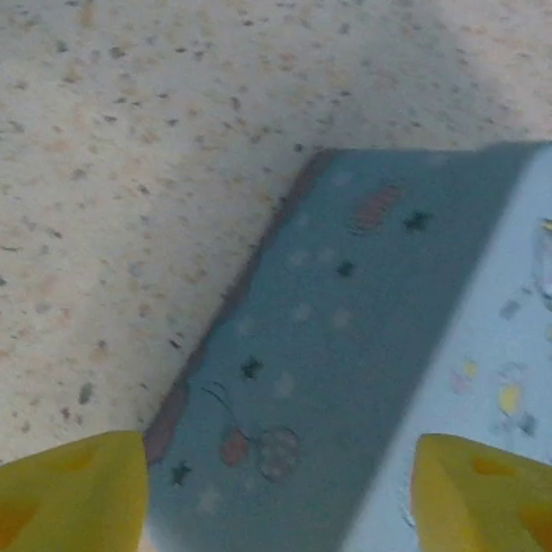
Operator: How far are the tips of the gripper jaws from the pale blue cartoon-printed tin at (x=426, y=293)? Report lengths in inches. A rough figure will do.
Robot: The fingertips are 2in from the pale blue cartoon-printed tin at (x=426, y=293).
